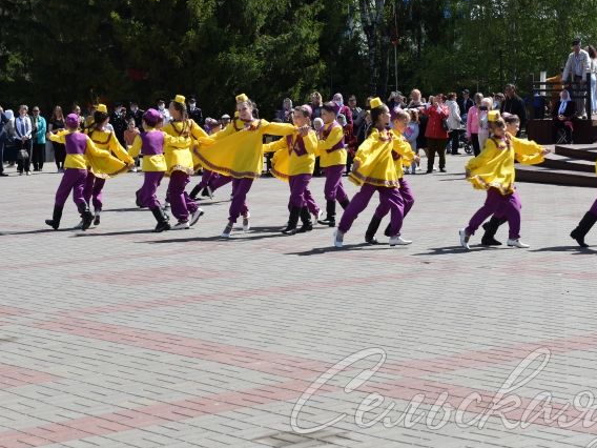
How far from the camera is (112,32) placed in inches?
1747

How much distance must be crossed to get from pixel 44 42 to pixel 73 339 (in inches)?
1449

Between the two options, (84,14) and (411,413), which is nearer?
(411,413)

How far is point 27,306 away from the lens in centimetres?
1137

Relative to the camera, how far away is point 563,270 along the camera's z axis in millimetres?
13010

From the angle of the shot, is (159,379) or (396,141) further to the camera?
(396,141)

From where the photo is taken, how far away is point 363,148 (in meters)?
15.5

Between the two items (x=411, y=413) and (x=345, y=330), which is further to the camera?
(x=345, y=330)

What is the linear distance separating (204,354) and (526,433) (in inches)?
113

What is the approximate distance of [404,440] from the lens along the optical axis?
6.52m

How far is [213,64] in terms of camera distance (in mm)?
43757

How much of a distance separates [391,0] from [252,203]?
36.0m

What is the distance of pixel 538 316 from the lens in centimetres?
1020

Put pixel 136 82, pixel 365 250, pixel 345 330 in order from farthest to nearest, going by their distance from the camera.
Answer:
1. pixel 136 82
2. pixel 365 250
3. pixel 345 330

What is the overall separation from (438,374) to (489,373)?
296 millimetres

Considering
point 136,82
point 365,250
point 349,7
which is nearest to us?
point 365,250

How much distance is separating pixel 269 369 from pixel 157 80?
120 feet

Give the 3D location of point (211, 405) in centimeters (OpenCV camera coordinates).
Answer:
(-47, 98, 735)

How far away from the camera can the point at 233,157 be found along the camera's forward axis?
688 inches

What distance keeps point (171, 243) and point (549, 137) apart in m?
18.5

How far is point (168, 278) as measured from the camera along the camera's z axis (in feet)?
42.8

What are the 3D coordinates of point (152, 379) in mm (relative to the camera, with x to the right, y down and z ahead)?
(-866, 922, 8123)

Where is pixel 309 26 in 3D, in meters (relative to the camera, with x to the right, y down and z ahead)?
(0.39, -7.00, 48.20)
